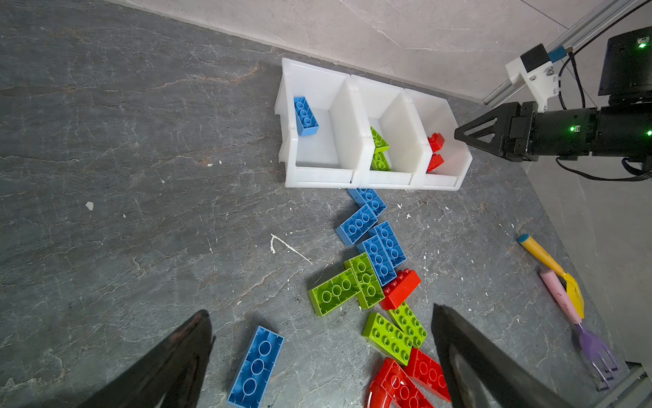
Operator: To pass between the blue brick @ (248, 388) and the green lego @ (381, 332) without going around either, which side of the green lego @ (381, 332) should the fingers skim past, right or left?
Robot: Left
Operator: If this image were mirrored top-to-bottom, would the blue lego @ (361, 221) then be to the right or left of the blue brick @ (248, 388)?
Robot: Right
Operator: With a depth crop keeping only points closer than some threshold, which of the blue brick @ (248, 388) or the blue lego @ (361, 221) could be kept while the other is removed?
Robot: The blue brick
